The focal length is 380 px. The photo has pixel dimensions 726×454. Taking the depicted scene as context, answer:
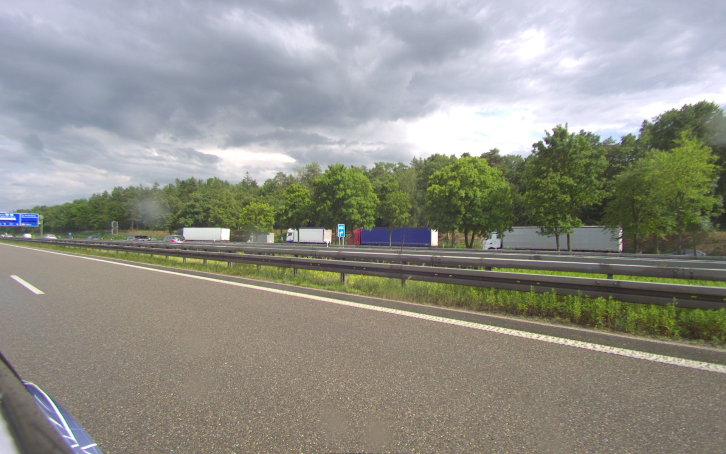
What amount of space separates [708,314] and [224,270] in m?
12.7

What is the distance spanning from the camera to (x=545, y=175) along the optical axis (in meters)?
33.5

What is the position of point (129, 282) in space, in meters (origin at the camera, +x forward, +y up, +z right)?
(11.32, -1.66, -6.84)

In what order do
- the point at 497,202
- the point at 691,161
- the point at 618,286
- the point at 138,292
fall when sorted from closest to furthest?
the point at 618,286 < the point at 138,292 < the point at 691,161 < the point at 497,202

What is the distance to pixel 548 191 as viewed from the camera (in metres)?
33.8

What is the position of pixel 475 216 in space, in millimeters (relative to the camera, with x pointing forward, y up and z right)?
(37361, 923, 11748)

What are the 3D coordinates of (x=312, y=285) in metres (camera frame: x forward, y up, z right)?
(9.97, -1.52, -1.18)

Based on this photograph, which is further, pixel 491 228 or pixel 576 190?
pixel 491 228

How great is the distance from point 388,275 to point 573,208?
32236mm

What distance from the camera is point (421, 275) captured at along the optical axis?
312 inches

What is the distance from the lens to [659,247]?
48322mm

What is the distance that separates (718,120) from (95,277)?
77.1 metres

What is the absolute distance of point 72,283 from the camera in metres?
11.1

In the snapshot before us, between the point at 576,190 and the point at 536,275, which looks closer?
the point at 536,275

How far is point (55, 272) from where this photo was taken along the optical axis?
15.1 meters

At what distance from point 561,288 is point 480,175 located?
3332 cm

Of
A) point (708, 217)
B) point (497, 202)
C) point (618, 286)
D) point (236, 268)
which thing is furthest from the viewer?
point (497, 202)

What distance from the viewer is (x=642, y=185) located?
1381 inches

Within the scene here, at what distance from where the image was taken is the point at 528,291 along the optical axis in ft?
21.0

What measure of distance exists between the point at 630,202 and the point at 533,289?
3632cm

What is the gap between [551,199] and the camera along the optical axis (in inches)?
1346

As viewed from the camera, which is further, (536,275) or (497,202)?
(497,202)

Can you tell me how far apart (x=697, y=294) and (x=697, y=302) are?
11cm
